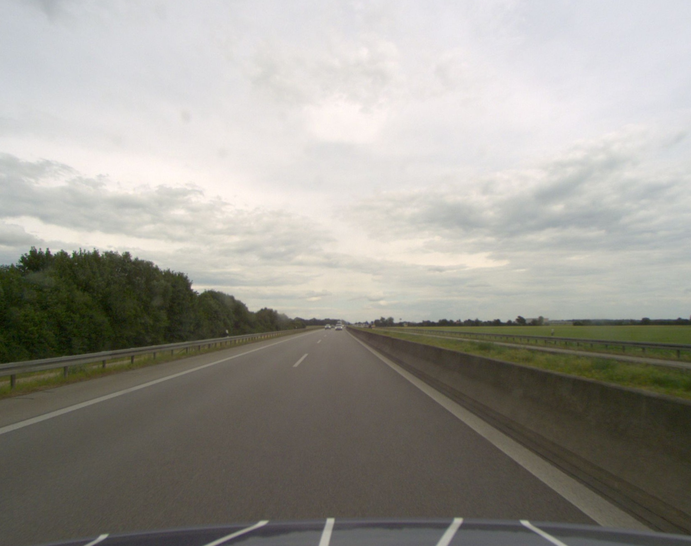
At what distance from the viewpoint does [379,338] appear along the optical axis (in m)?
23.1

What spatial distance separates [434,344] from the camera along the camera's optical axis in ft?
44.5

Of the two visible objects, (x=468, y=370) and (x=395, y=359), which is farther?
(x=395, y=359)

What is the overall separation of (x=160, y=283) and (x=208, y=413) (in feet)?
199

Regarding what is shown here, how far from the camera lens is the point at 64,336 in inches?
1627

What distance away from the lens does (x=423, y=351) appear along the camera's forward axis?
11263 mm

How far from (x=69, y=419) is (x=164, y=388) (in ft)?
10.4

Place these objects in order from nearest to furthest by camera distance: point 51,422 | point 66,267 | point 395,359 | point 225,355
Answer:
point 51,422, point 395,359, point 225,355, point 66,267

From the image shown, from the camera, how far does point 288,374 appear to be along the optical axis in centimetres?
1227

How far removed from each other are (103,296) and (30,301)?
10839 millimetres

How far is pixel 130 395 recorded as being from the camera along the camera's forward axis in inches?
356

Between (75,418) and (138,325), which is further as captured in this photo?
(138,325)

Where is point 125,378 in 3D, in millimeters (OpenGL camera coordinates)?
(-7594, -3608, -12302)

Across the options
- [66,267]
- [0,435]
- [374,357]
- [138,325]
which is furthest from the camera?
[138,325]

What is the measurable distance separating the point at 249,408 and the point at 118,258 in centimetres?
5932

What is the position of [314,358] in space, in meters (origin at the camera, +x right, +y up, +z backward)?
(-1.54, -4.16, -17.89)

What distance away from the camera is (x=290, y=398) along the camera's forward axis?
27.2 ft

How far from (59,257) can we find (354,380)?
5267 cm

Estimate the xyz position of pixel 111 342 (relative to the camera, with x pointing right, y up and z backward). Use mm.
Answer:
(-31872, -9400, -49120)

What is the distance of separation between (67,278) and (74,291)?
257 centimetres

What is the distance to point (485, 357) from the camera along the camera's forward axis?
352 inches

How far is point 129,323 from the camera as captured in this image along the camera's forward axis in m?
52.3
